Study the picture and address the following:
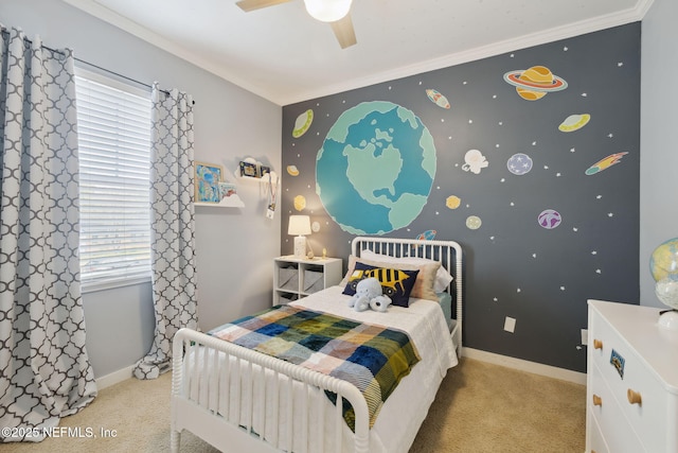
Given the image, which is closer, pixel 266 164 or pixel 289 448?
pixel 289 448

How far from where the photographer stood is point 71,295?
6.38ft

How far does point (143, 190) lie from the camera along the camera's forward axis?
2428 millimetres

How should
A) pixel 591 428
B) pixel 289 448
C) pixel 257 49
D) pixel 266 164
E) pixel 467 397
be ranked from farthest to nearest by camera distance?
1. pixel 266 164
2. pixel 257 49
3. pixel 467 397
4. pixel 591 428
5. pixel 289 448

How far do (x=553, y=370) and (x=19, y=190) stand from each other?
3910 millimetres

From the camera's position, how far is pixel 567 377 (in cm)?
233

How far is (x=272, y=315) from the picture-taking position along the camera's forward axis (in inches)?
76.7

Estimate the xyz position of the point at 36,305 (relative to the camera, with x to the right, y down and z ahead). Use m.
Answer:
(-1.81, 0.47, 1.77)

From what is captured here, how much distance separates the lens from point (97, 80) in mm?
2141

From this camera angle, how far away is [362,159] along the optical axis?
322cm

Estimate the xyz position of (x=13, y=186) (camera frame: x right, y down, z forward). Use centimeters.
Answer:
(-187, -23, 169)

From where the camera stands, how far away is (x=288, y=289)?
10.9 ft

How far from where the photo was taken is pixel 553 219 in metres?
2.38

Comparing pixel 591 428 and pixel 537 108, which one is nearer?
pixel 591 428

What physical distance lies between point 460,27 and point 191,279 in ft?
9.94

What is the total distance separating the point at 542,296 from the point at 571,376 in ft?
2.05

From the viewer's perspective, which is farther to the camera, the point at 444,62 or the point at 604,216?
the point at 444,62

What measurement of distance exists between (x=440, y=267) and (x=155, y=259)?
2414 millimetres

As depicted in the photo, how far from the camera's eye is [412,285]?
2365 mm

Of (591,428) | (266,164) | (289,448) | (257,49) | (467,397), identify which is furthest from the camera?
(266,164)

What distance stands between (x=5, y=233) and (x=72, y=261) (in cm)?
37

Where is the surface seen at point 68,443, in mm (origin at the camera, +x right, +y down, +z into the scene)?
(-1519, 1219, 1656)

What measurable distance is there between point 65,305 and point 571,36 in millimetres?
4144
